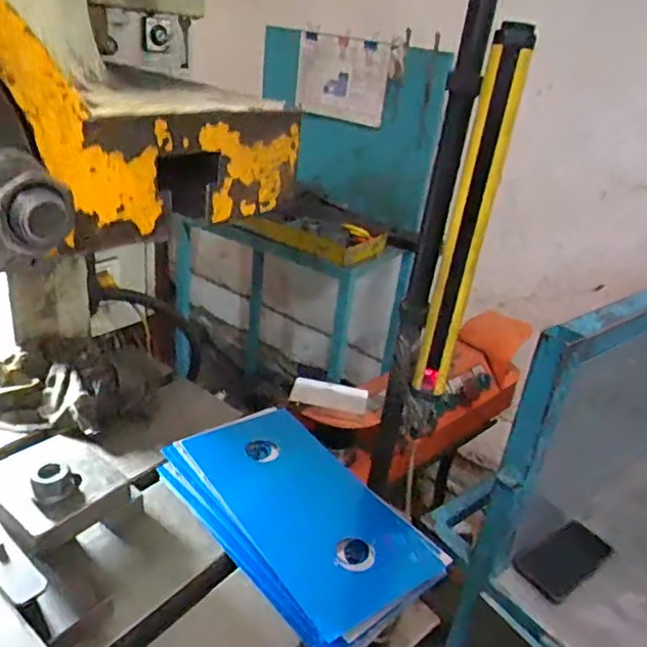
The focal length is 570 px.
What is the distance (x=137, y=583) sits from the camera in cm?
54.4

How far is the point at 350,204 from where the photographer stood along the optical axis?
172.4 cm

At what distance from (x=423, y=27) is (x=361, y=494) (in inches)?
47.63

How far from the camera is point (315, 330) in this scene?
7.559 ft

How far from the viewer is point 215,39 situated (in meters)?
1.86

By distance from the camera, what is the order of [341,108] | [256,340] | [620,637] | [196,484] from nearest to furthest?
[196,484] < [620,637] < [341,108] < [256,340]

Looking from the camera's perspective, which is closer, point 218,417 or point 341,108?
point 218,417

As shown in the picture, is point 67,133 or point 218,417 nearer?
point 67,133

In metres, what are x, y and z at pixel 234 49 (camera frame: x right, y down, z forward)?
(-0.286, -0.886, 1.848)

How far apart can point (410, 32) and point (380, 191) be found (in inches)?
16.59

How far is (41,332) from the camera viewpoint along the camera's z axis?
77.1cm

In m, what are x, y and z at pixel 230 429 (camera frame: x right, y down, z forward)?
(-0.114, 0.130, 0.709)

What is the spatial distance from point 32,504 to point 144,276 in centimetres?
61.9

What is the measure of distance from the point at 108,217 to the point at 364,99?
1.43 meters

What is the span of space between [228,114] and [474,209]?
0.999ft

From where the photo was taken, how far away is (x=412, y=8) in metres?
1.41

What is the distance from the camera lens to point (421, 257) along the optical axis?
24.95 inches

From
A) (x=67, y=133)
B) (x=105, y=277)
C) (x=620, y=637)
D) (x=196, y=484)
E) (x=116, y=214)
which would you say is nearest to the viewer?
(x=67, y=133)

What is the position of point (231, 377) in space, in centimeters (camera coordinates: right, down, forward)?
(-41.3, 24.3, 259.5)

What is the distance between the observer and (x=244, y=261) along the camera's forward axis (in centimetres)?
235.4

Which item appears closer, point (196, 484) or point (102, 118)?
point (102, 118)

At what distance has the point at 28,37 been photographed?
21.1 centimetres

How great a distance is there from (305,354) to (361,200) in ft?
2.66
